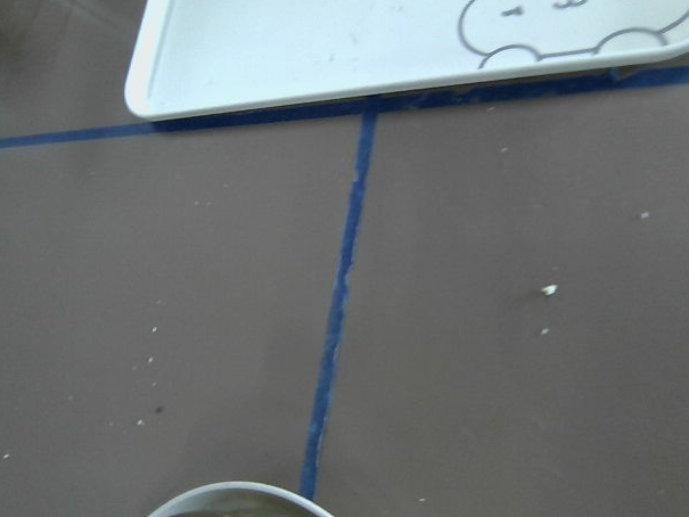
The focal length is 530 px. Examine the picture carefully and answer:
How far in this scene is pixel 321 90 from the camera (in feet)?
1.11

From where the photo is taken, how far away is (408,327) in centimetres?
27.1

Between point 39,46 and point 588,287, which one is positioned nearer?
point 588,287

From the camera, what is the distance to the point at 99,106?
17.43 inches

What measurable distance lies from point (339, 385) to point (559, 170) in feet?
0.51

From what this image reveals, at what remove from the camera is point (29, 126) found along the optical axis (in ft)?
1.59

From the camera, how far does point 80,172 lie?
42.8cm

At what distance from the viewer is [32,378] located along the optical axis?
387mm

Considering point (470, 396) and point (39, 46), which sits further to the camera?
point (39, 46)

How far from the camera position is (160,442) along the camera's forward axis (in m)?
0.32

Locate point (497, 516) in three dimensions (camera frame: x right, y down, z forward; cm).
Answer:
(6.7, 11.4, 23.2)

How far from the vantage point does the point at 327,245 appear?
305 mm

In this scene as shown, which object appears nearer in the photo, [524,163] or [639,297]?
[639,297]

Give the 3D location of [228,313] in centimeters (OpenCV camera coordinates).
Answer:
(-7.2, 3.4, 32.4)

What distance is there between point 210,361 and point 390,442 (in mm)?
125

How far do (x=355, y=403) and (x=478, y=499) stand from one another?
74 mm

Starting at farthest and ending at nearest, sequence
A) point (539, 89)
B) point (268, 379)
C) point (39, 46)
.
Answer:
point (39, 46), point (268, 379), point (539, 89)

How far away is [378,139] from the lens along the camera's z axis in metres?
0.31

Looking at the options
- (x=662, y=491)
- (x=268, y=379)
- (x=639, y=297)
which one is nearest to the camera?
(x=662, y=491)

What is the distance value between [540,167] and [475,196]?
3.4 centimetres

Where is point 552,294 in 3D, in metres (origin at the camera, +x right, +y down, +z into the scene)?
(0.098, 0.017, 0.247)

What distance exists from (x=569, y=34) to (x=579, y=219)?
0.336ft

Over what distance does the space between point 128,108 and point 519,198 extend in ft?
1.06
